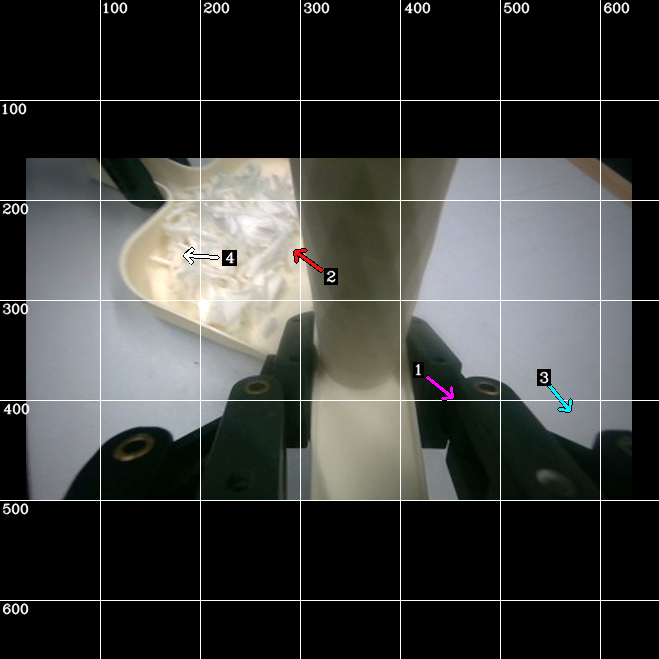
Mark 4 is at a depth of 18.5 centimetres.
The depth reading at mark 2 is 20.5 centimetres.
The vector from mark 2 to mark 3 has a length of 19.4 centimetres.
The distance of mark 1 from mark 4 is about 17.0 centimetres.
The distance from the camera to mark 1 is 7.6 centimetres.
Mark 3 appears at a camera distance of 18.3 centimetres.
